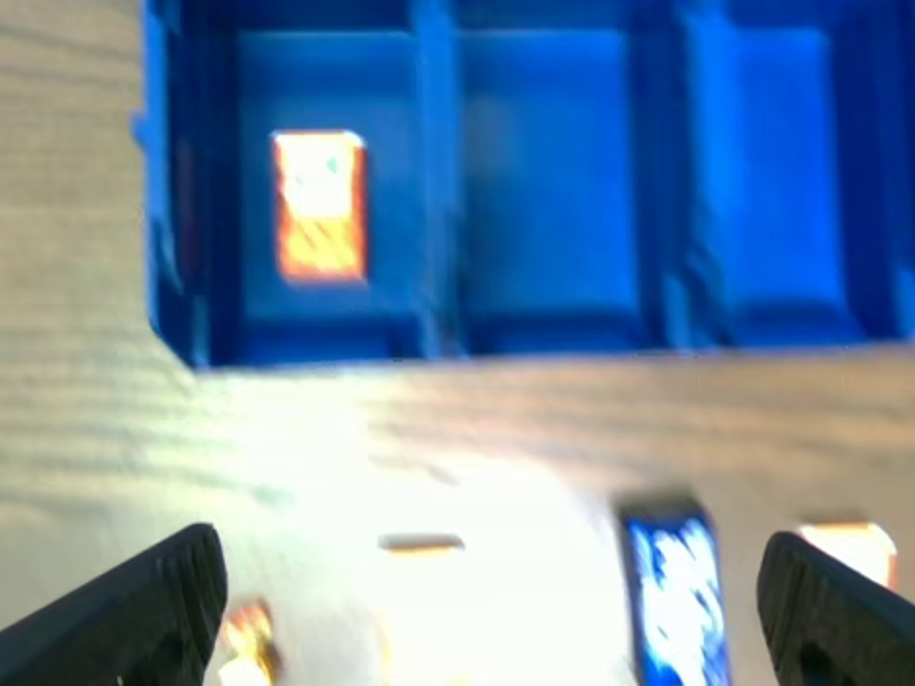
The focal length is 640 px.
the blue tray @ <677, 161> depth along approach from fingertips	7.5 in
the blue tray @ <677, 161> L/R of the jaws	right
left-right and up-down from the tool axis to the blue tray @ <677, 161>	right 2.6 in, up 1.0 in
